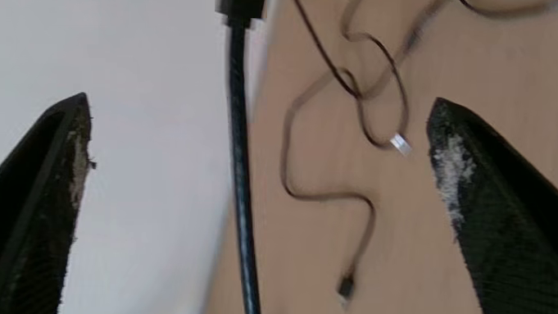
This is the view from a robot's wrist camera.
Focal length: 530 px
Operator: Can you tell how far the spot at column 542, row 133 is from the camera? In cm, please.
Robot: 42.8 centimeters.
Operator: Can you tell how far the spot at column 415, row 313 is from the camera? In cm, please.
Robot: 46.0 centimeters.
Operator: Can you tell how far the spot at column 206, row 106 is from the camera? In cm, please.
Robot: 63.1 centimeters.
